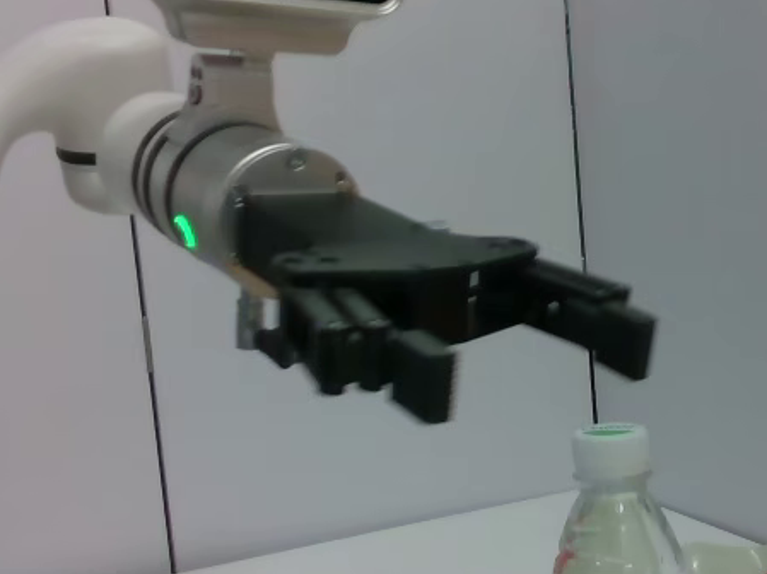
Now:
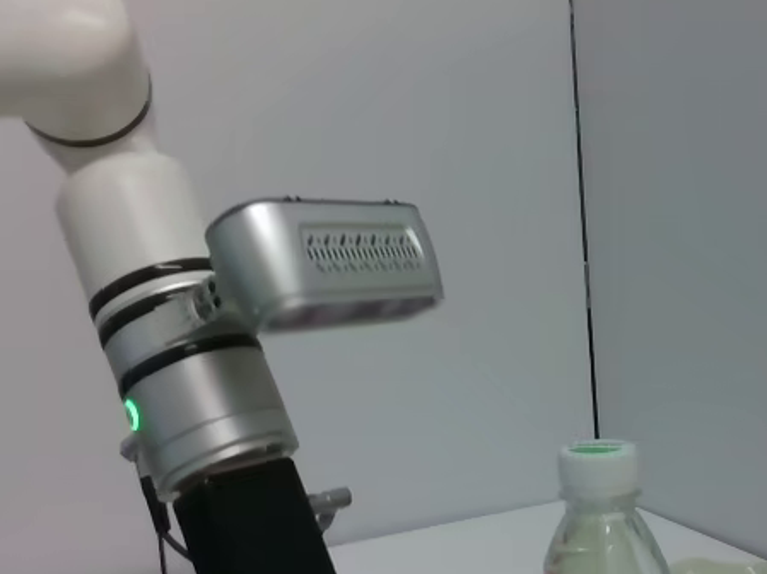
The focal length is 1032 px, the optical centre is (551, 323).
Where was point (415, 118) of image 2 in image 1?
[415, 117]
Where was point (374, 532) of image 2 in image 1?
[379, 524]
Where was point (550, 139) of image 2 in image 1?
[547, 136]
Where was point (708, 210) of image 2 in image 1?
[704, 205]
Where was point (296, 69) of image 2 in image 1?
[297, 69]
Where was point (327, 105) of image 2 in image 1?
[328, 104]
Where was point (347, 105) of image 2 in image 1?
[348, 104]
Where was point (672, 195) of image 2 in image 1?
[668, 190]
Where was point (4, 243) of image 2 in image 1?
[12, 243]
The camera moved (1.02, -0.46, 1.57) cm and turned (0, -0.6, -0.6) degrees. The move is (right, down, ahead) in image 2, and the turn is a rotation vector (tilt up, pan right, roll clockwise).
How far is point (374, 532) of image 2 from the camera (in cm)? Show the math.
Same point in image 1: (379, 524)
Lens distortion: small
Corrected for the turn = (379, 524) rotated by (0, 0.6, 0.6) degrees = (388, 522)
Parallax in x = 388 − 374 = 14 px
Pixels from centre = 388 − 551 = -163 px
Depth = (focal length × move right − pixels from centre × move ahead) / parallax = (1032 × 1.02 − (-163) × 1.57) / 14 = (1052.64 − (-255.91)) / 14 = 1308.55 / 14 = 93.5 cm
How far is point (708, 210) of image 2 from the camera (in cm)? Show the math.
Same point in image 1: (704, 205)
Lens distortion: small
Corrected for the turn = (704, 205) rotated by (0, 0.6, 0.6) degrees = (716, 206)
Parallax in x = 716 − 708 = 8 px, too small to triangulate
Estimated depth ≈ 82.6 cm
